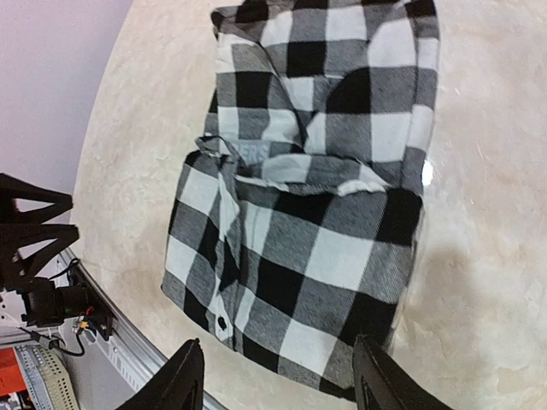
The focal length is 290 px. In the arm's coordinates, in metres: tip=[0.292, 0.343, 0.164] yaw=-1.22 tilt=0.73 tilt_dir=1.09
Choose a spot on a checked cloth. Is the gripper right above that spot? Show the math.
Checked cloth: pixel (295, 218)
Going straight down, the gripper lands at: (362, 289)
Error right in the picture: about -0.048 m
Error up in the picture: about 0.052 m
Picture right, in the arm's axes = (cos(yaw), sin(yaw)) = (cos(-1.22), sin(-1.22)) = (0.344, -0.939)
Picture up, in the arm's axes = (-sin(yaw), cos(yaw)) = (0.939, 0.344)
Move = error right * picture right + error up * picture up = -0.048 * (0.344, -0.939) + 0.052 * (0.939, 0.344) = (0.032, 0.063) m
Target = tip + move = (0.292, 0.343) + (0.032, 0.063) = (0.324, 0.406) m
Distance to move = sqrt(0.032^2 + 0.063^2) = 0.071 m
Lined up (within 0.02 m)? 0.071 >= 0.02, so no
